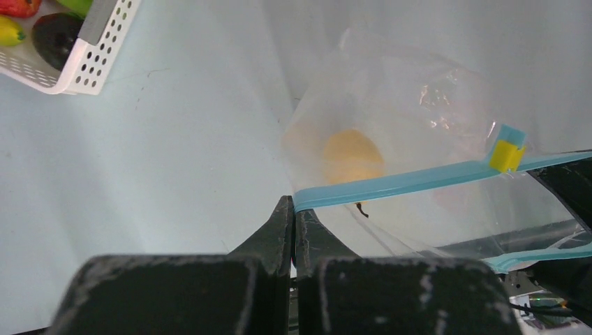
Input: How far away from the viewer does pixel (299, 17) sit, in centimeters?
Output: 39.0 cm
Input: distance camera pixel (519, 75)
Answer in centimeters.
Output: 41.9 cm
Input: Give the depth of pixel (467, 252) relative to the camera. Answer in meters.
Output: 0.443 m
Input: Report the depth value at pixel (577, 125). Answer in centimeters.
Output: 43.2 cm
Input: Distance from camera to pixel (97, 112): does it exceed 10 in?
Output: Yes
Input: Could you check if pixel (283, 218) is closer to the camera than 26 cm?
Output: Yes
